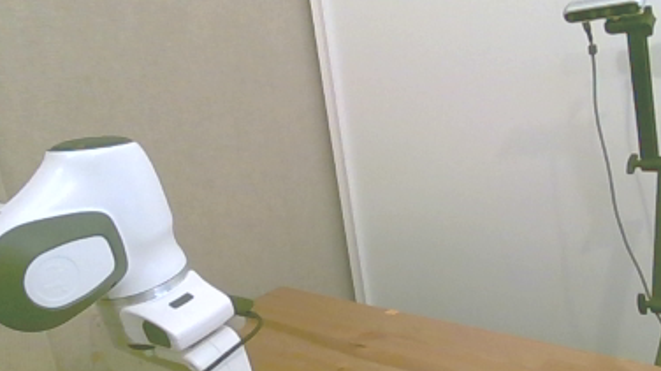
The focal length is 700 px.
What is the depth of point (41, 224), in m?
0.518
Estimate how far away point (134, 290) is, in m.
0.594
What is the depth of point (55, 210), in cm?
53.4
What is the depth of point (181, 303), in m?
0.600
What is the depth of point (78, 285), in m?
0.531
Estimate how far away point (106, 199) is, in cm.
56.2
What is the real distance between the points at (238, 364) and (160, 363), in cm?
8.8
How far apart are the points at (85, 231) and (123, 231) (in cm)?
3.9
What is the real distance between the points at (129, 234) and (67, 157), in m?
0.078
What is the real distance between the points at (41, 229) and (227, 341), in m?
0.178
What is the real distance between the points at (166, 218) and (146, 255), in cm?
3.6
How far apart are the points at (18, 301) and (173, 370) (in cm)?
16.6
